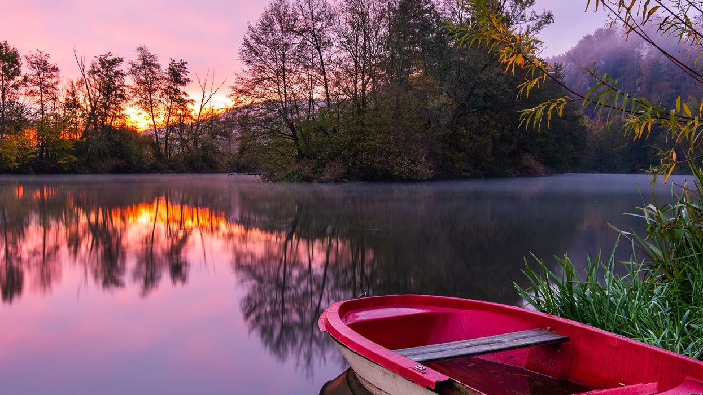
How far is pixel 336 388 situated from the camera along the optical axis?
3661 mm

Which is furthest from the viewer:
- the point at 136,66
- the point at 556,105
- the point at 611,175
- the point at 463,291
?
the point at 611,175

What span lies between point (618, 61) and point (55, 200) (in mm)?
61302

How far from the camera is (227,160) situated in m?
40.6

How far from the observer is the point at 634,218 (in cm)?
1312

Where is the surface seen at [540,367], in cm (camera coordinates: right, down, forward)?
(111, 99, 351)

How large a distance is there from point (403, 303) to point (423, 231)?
6705 mm

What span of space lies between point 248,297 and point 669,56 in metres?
4.89

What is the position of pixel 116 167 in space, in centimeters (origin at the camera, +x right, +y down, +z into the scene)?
(-1448, -185, 3776)

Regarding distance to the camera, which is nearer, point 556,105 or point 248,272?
point 556,105

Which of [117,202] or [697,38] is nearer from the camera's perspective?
[697,38]

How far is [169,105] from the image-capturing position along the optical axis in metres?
39.2

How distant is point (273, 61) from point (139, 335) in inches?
843

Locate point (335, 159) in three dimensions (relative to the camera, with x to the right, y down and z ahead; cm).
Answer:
(-65, -160, 2569)

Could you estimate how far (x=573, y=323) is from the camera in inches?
134

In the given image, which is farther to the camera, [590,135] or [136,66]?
[590,135]

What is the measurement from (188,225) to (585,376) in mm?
9941

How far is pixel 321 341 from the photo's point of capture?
471 cm

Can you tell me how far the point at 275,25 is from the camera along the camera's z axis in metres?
25.2

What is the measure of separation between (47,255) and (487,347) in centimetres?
723

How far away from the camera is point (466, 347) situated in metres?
3.25

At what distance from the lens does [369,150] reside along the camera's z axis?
25.4m

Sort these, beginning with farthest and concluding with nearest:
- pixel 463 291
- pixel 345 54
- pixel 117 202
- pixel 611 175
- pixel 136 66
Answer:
1. pixel 611 175
2. pixel 136 66
3. pixel 345 54
4. pixel 117 202
5. pixel 463 291
